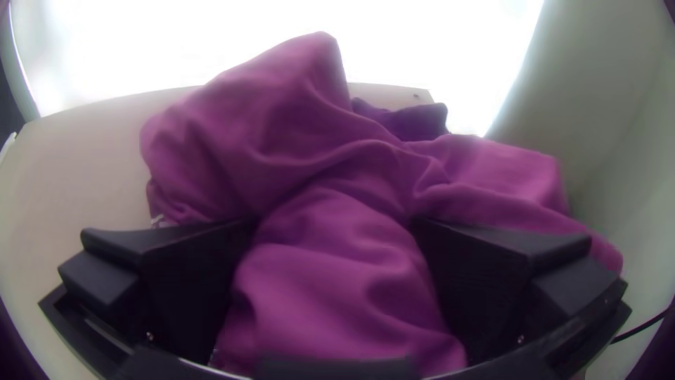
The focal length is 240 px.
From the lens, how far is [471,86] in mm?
469

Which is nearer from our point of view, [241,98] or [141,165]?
[241,98]

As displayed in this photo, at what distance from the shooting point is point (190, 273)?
0.053m

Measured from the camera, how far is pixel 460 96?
492 millimetres

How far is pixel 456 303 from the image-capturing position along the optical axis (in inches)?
2.56

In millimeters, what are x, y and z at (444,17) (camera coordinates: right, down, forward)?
(197, -265, 358)

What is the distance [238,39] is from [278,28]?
0.077m

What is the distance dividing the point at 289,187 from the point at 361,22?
38.9cm

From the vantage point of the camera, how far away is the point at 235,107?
99mm

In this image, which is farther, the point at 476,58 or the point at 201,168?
the point at 476,58

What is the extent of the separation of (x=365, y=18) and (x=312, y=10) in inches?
3.76

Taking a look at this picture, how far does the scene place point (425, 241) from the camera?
3.39 inches

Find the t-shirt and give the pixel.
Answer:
(345, 274)

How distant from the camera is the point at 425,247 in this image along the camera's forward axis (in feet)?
0.281

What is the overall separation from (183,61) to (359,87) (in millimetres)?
287

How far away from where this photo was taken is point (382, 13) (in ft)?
1.198

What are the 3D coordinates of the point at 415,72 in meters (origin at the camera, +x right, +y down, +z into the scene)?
(0.158, -0.183, 0.454)

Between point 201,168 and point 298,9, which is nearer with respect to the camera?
point 201,168
